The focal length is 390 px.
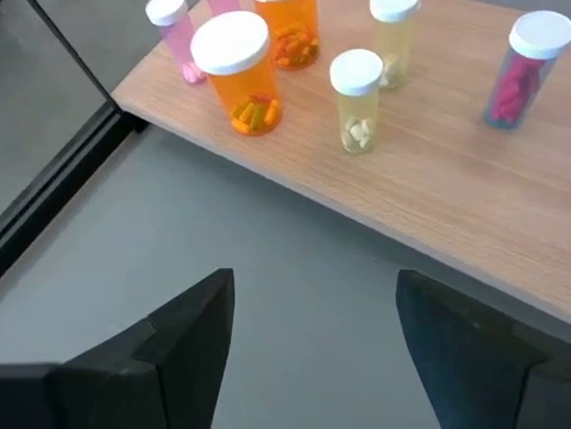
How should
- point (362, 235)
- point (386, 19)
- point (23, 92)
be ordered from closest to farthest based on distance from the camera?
point (386, 19), point (362, 235), point (23, 92)

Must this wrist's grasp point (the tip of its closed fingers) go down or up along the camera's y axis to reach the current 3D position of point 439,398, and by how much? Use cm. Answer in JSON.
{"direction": "down", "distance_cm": 2.0}

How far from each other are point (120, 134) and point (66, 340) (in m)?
0.180

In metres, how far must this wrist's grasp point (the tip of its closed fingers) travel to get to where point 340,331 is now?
0.144

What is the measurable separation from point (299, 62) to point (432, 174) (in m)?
0.128

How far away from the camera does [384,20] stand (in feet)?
0.700

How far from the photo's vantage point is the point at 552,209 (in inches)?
8.11

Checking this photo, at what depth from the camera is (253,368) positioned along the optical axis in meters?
0.240

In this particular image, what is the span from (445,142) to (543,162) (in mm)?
54

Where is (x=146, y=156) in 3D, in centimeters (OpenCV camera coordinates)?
(-12.2, -5.1, 33.7)

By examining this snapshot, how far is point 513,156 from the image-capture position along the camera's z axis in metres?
0.224

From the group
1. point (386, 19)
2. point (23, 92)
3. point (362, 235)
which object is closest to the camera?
point (386, 19)

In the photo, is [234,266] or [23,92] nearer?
[234,266]

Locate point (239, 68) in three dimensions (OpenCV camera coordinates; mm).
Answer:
(-25, -79, 210)

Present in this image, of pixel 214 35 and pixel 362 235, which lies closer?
pixel 214 35

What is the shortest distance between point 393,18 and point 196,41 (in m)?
0.111

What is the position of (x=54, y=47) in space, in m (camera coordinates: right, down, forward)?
(-1.177, -0.849, 1.934)

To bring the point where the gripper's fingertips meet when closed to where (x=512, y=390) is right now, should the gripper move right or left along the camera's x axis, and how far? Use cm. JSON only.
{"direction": "right", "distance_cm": 2.7}

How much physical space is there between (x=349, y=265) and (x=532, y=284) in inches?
4.15

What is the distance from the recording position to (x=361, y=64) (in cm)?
19.5

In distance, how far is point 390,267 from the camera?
25.4 centimetres

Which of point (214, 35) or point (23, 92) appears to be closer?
point (214, 35)

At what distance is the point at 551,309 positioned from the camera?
18.7cm

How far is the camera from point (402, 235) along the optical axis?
0.712 feet

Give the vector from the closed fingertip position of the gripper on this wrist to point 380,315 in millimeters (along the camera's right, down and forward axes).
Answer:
(50, 43, 132)

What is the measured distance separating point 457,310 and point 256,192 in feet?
0.761

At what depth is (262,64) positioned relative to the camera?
0.218m
